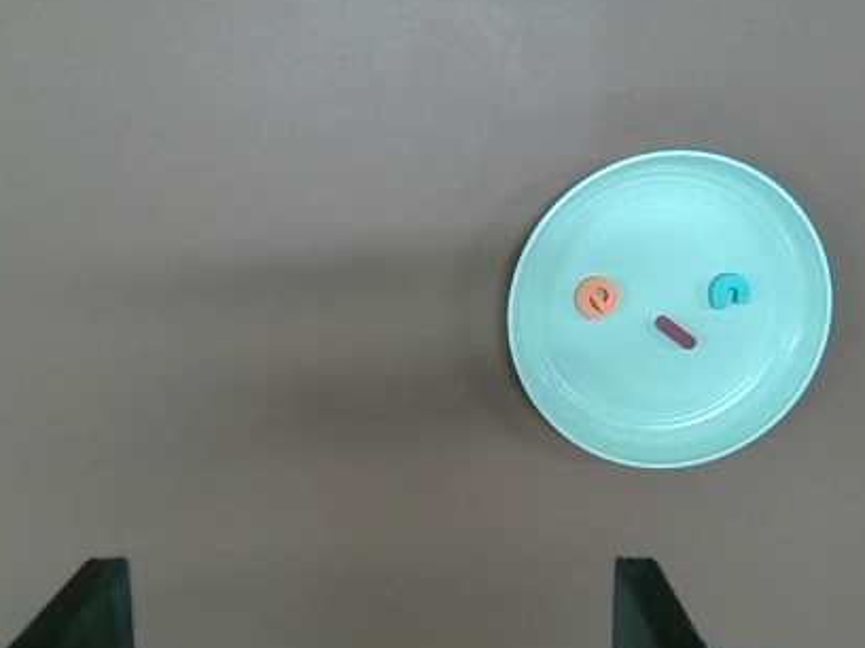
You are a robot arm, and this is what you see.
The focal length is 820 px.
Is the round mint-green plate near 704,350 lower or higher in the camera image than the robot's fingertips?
higher
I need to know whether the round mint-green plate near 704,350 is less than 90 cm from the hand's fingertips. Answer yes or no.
yes
